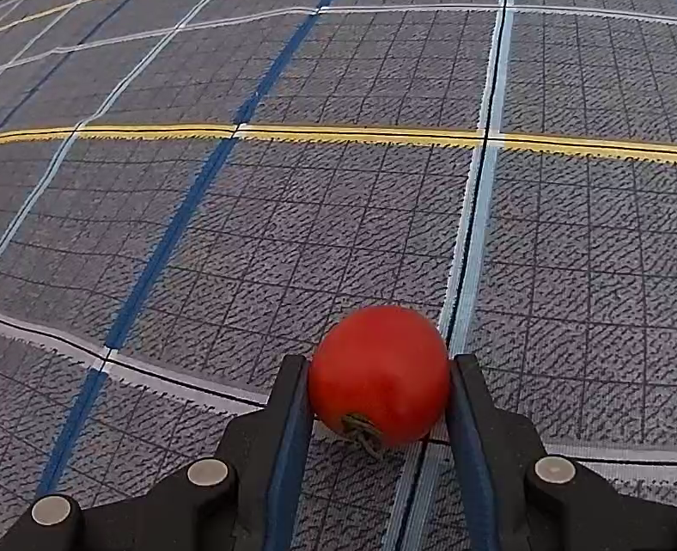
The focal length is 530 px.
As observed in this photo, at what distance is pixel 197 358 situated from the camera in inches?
5.99

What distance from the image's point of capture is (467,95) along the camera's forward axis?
0.195 meters

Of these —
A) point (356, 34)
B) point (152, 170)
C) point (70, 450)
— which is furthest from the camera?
point (356, 34)

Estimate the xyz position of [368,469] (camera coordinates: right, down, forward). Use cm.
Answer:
(0.7, 4.7, 12.1)

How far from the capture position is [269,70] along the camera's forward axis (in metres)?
0.241

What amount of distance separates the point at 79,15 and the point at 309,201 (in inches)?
14.95

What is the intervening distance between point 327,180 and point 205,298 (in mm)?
59

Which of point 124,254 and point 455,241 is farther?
point 124,254

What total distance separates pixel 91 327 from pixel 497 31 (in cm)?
21.5

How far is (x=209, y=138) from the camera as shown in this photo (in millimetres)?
216

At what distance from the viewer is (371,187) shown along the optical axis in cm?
17.7

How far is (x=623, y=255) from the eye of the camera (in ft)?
0.451

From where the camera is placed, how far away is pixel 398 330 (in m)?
0.111

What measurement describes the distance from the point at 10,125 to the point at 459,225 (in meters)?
0.299

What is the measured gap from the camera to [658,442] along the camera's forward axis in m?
0.105

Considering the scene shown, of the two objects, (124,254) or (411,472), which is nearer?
(411,472)

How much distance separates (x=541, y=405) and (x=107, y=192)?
0.189 meters

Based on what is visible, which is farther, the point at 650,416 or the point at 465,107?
the point at 465,107

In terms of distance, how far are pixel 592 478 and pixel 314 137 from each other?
162mm

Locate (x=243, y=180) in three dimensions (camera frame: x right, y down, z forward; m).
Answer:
(-0.036, -0.035, 0.194)

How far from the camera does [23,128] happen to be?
0.922 ft

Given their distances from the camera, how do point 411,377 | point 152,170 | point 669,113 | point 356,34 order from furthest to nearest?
point 356,34
point 152,170
point 669,113
point 411,377

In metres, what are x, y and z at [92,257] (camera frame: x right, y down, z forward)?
(-0.096, -0.006, 0.190)
